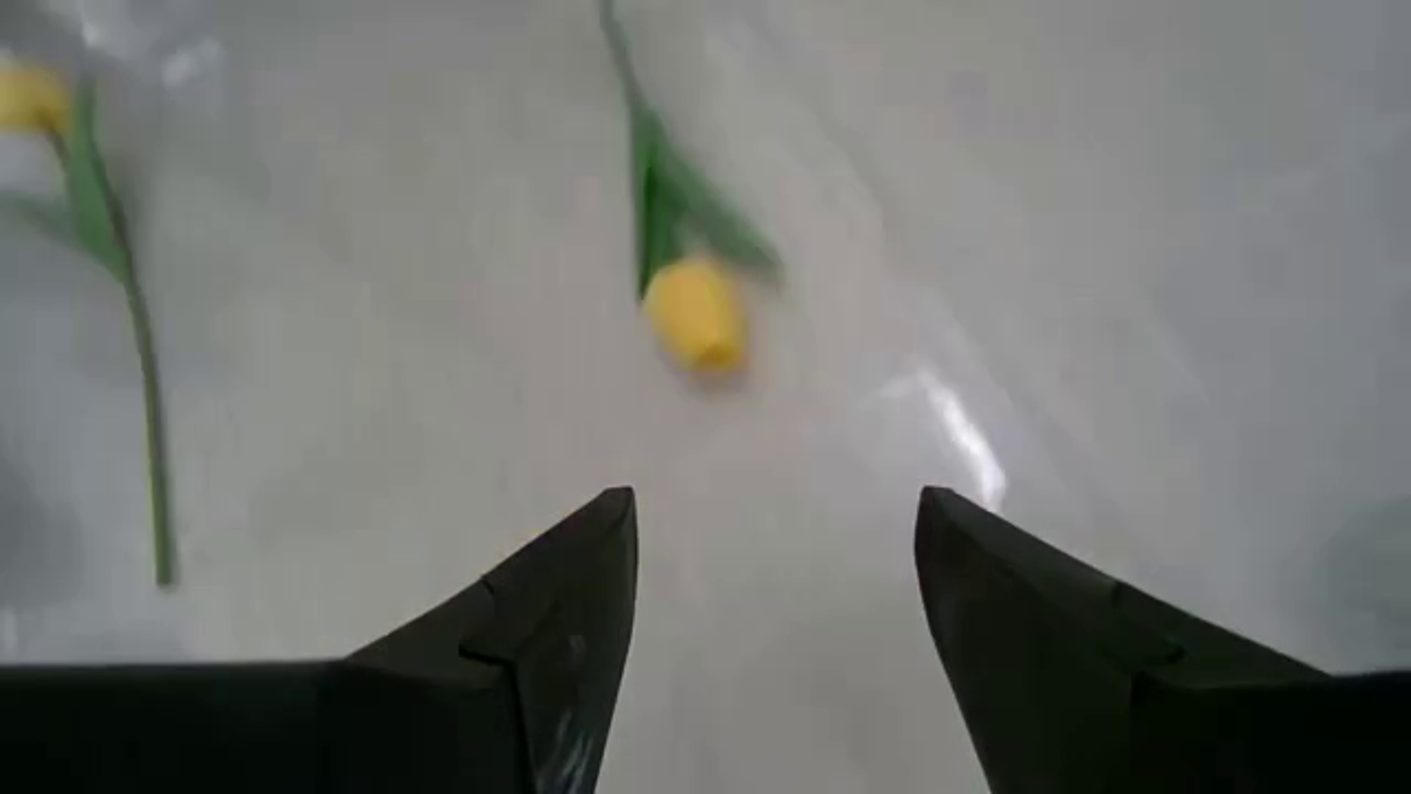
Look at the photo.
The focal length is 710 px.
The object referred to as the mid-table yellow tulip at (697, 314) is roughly 50 mm long.
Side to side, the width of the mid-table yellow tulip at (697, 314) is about 36 mm.
